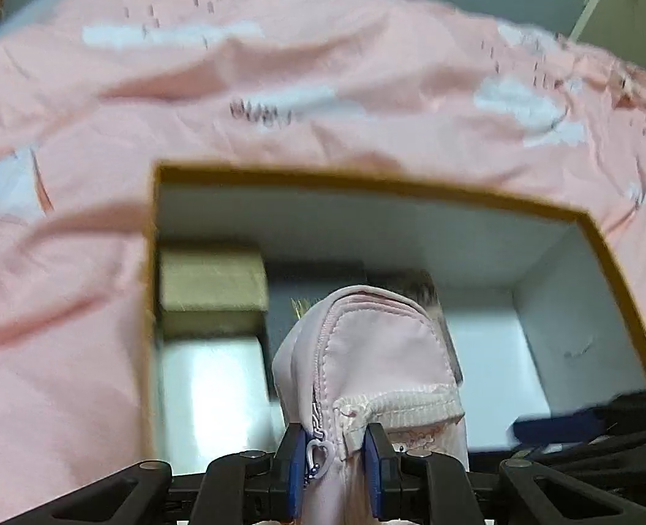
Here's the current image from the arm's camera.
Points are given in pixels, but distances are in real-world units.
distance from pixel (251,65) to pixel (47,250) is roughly 29.9 cm
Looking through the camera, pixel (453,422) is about 16.1 cm away.
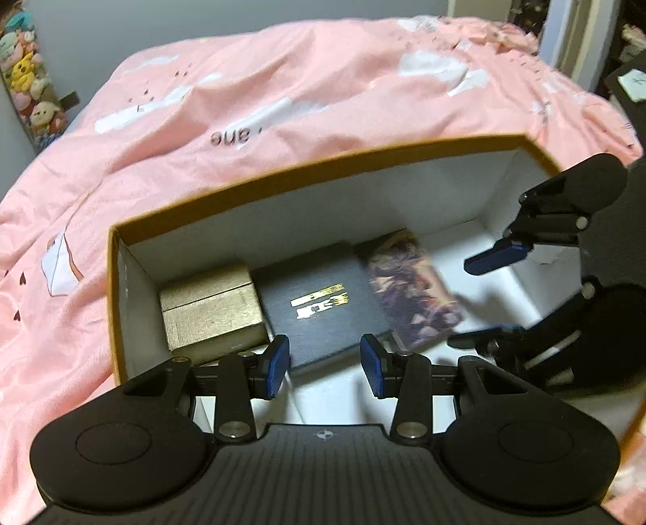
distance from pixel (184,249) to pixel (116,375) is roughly 8.3 cm
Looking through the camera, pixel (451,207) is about 24.1 cm away.
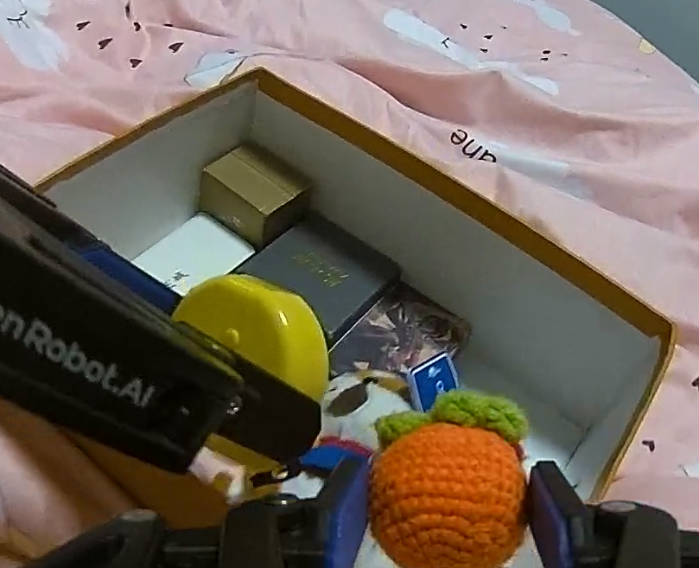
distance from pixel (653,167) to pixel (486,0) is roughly 48.5 cm
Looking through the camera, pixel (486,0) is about 90.4 cm away.
